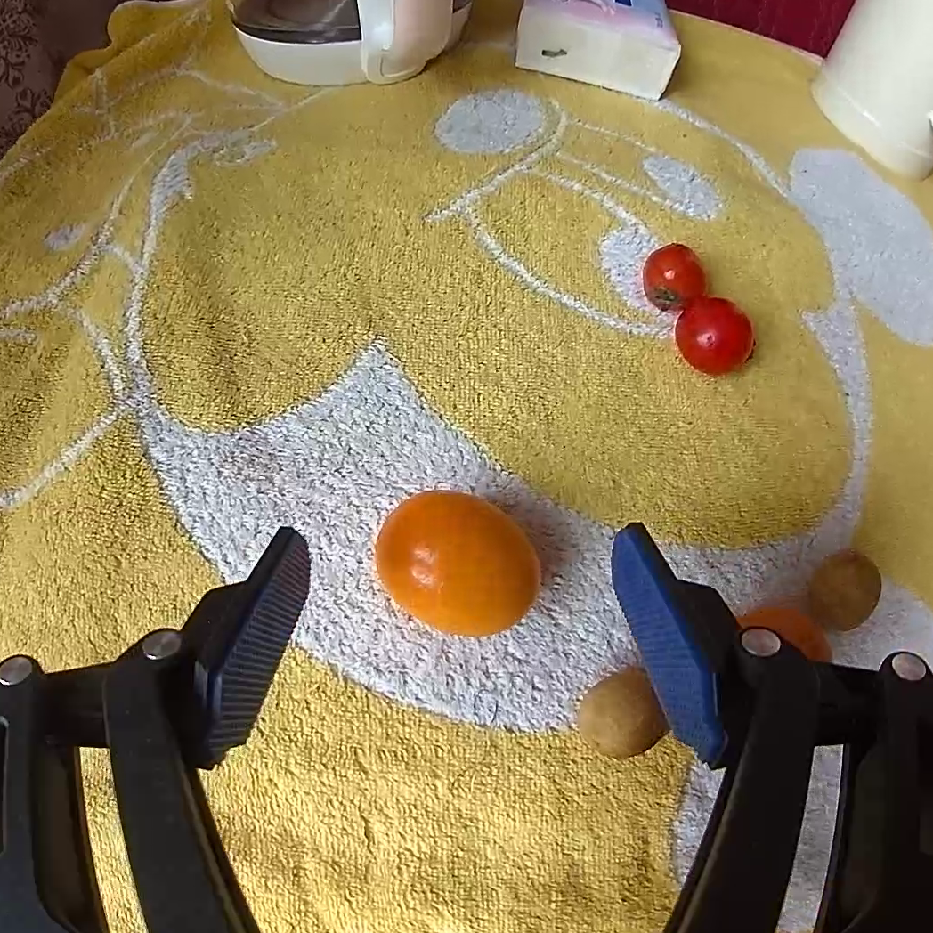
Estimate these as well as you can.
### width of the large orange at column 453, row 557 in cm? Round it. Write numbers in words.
four centimetres

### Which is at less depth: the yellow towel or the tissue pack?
the yellow towel

